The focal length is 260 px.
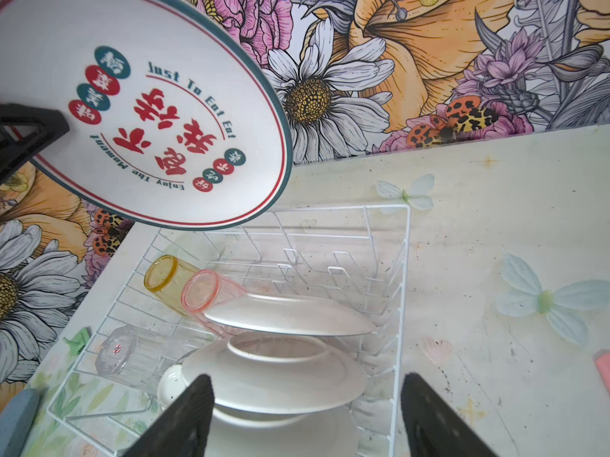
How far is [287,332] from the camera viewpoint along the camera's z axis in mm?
213

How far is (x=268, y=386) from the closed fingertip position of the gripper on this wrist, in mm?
136

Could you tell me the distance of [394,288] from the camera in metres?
0.377

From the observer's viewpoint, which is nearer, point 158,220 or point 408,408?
point 408,408

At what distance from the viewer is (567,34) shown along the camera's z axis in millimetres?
363

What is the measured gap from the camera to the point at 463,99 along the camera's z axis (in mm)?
458

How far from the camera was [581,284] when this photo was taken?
0.980 ft

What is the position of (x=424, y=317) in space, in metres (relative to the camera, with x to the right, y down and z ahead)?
(0.160, 0.112, 0.337)

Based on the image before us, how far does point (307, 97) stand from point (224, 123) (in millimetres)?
377

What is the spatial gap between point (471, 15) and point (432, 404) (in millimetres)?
487

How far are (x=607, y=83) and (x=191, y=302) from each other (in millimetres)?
682

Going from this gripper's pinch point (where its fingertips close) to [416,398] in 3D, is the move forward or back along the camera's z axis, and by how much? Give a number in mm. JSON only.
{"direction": "back", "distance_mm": 18}

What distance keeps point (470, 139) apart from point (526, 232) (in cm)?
22.9

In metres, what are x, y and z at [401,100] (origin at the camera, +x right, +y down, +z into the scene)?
(0.179, -0.221, 0.486)

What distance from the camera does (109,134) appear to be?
20.8cm

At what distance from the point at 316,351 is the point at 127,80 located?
0.858ft

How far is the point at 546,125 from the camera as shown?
45.7cm

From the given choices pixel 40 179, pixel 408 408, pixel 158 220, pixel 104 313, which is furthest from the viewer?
pixel 40 179

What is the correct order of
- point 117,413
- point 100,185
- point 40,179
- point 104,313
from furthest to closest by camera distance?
point 40,179 → point 104,313 → point 117,413 → point 100,185

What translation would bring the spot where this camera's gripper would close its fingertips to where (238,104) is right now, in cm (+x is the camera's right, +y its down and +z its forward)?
(-4.7, -13.6, 9.4)

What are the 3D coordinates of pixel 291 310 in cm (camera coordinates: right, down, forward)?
(-1.3, 7.4, 23.9)

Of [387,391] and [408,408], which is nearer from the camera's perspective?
[408,408]

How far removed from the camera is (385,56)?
17.24 inches

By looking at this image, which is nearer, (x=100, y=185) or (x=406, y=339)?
(x=100, y=185)

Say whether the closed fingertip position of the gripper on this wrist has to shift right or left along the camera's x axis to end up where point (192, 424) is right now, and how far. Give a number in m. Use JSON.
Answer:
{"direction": "left", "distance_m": 0.032}

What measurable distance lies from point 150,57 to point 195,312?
0.284 metres

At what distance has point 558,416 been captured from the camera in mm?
242
